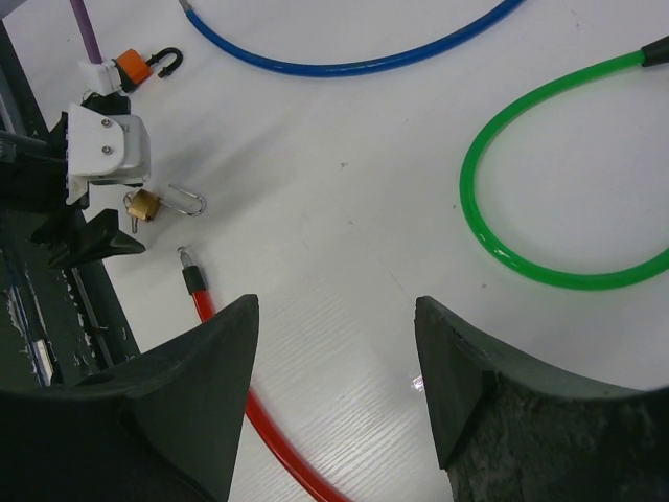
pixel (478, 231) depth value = 336 millimetres
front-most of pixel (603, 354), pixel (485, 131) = pixel (603, 354)
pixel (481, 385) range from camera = 81 millimetres
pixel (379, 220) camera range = 372 millimetres
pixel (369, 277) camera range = 359 millimetres
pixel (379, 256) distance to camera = 362 millimetres
